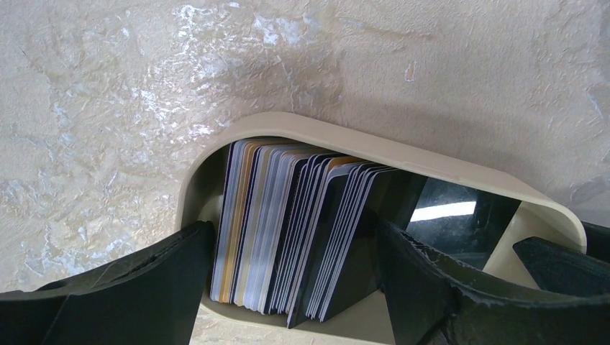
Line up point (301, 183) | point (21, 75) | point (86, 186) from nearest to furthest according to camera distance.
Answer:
point (301, 183) → point (21, 75) → point (86, 186)

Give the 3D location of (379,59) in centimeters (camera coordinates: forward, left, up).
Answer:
(14.6, -3.3, 5.5)

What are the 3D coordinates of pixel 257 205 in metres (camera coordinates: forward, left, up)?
(0.126, 0.021, -0.012)

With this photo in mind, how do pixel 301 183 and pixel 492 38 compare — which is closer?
pixel 301 183

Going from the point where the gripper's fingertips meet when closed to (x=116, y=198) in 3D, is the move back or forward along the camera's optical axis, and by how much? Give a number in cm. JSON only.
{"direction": "forward", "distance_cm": 2.2}

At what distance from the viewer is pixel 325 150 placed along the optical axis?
0.417ft

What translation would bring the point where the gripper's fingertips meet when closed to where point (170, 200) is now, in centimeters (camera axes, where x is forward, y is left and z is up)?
(2.4, 7.0, 1.1)

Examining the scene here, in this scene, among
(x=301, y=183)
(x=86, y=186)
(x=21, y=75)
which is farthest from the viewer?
(x=86, y=186)

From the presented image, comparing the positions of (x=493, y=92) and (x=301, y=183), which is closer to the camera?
(x=301, y=183)

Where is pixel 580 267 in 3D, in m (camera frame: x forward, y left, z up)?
(0.135, -0.120, -0.040)

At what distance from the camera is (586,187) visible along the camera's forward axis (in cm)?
18.0

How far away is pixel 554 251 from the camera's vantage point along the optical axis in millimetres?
145

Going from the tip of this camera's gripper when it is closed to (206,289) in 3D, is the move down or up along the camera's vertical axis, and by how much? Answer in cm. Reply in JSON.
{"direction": "down", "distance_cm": 2.8}

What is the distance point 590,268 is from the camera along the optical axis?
0.132m

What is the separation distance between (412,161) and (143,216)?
0.149 m

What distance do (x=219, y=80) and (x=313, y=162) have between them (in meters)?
0.067

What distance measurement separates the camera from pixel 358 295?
0.159 m

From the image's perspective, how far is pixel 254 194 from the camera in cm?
12.5

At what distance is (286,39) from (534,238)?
0.157 m

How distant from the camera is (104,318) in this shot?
6.8 cm

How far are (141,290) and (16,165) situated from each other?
0.450 feet

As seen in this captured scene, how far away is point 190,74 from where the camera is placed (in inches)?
5.73

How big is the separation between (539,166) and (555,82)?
4.6 cm

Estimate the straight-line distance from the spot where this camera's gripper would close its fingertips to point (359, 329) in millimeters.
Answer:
64

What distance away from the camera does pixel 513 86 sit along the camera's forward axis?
0.505ft

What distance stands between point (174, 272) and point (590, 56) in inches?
8.25
